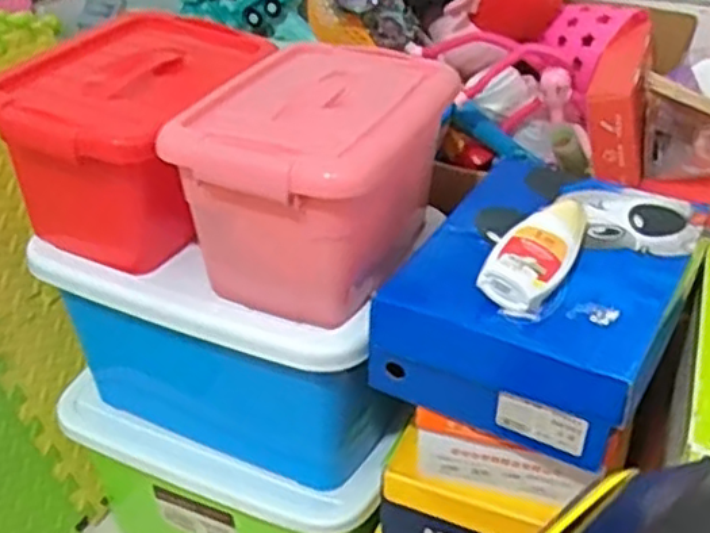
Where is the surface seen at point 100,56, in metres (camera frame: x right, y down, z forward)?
(-0.253, -0.209, 0.826)

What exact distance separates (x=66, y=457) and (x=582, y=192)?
0.720 meters

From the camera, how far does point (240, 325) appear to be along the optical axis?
745mm

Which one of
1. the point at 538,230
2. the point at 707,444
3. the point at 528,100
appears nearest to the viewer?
the point at 707,444

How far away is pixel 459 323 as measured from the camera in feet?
2.192

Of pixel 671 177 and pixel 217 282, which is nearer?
pixel 217 282

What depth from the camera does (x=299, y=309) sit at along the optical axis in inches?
28.87

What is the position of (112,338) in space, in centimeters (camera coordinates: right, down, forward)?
(-28.7, 8.6, 98.4)

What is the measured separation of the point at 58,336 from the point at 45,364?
0.039 meters

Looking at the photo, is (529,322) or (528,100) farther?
(528,100)

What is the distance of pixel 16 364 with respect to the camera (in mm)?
1020

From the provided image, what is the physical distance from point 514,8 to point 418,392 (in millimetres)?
508

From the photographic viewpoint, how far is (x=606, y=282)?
688 mm

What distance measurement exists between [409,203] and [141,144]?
254 mm

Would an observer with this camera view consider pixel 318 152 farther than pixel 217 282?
No

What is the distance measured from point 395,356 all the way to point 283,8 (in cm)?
68.6

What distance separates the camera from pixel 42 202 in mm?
805

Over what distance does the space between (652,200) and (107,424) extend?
0.646 m

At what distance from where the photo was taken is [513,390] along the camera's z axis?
2.164ft

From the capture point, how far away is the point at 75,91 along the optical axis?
763 millimetres

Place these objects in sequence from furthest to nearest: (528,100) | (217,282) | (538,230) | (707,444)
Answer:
1. (528,100)
2. (217,282)
3. (538,230)
4. (707,444)

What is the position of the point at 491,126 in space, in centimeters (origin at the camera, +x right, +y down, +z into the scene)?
(16.5, -16.9, 101.4)

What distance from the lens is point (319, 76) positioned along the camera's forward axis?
78.0 cm
